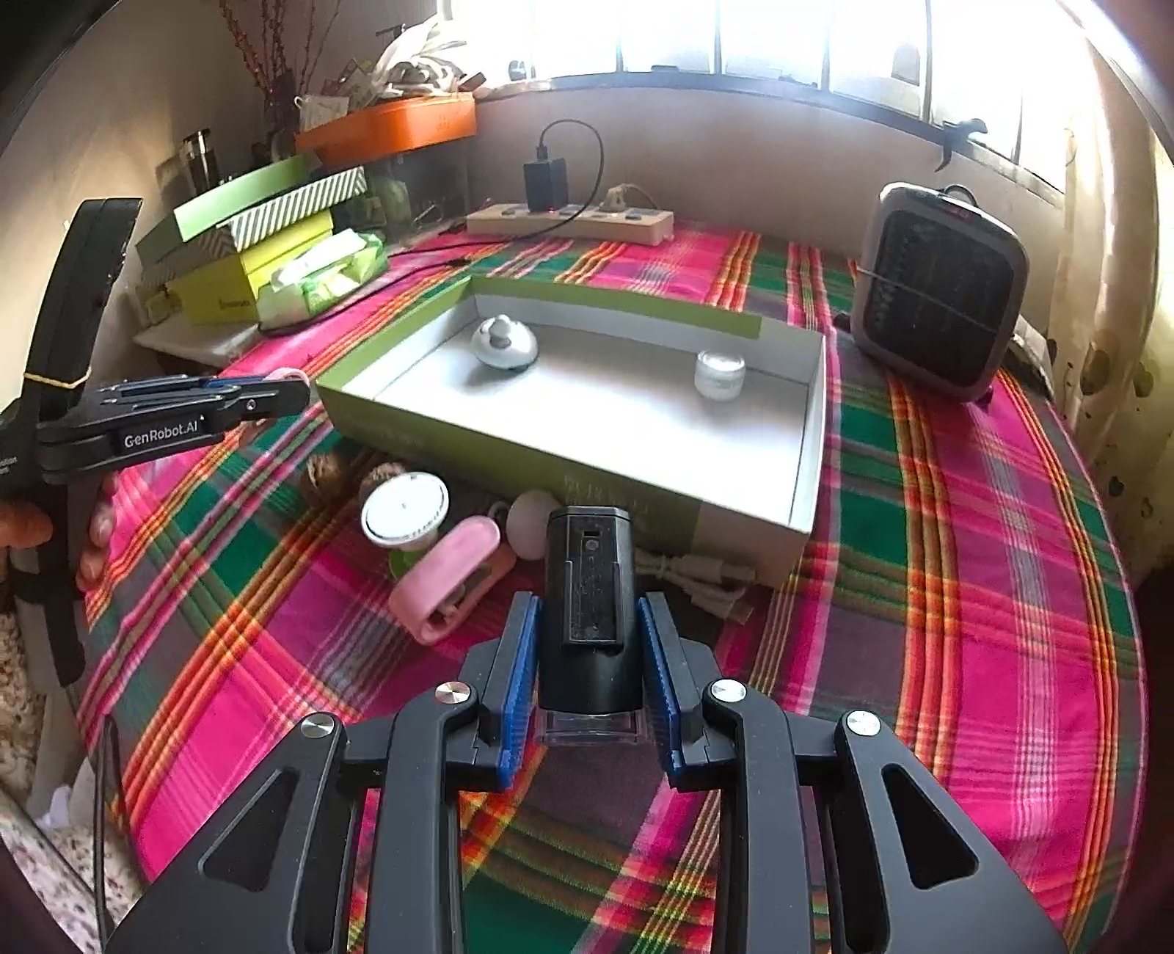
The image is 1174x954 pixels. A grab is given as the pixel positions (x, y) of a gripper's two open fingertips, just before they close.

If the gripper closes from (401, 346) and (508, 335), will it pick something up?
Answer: No

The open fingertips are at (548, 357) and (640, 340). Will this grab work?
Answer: No

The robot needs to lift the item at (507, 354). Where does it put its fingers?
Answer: [[459, 365], [554, 348]]

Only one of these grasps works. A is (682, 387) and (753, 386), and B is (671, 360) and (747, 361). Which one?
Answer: A

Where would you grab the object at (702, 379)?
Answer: [[676, 383], [757, 386]]

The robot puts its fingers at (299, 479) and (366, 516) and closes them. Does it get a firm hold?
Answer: Yes

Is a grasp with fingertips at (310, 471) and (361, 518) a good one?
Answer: Yes

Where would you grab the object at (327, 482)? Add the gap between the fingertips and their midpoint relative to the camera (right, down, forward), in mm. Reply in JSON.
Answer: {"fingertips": [[305, 525], [350, 459]], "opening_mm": 44, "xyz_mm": [-126, -1, 198]}

